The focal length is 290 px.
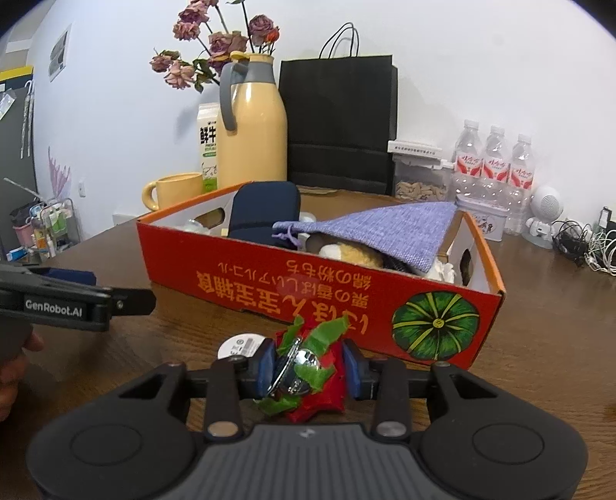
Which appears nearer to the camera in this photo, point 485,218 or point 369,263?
point 369,263

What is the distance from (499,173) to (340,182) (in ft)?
1.121

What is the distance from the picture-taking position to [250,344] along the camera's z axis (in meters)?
0.194

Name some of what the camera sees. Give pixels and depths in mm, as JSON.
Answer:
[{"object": "plush toy", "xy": [354, 252], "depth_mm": 204}, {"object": "small white round lid", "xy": [241, 346], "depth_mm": 191}]

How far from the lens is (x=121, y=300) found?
0.490 ft

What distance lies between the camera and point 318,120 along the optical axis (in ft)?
1.717

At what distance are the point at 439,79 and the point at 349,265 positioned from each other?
575 millimetres

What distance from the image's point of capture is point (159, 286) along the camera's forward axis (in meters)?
0.275

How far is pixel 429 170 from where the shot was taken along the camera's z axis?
463mm

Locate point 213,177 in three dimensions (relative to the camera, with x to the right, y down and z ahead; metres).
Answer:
(-0.218, -0.231, 0.605)

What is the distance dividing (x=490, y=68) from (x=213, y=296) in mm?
691

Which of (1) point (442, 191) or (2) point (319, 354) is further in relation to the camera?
(1) point (442, 191)

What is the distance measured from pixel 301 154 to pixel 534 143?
0.534 metres

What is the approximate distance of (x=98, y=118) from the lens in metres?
0.901

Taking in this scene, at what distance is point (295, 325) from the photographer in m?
0.142

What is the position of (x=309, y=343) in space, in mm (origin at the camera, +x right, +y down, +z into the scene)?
(0, 31, 132)

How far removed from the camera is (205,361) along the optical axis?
0.623 feet

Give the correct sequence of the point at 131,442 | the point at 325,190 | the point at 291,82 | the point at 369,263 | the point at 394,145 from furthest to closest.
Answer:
the point at 291,82 > the point at 394,145 > the point at 325,190 > the point at 369,263 > the point at 131,442
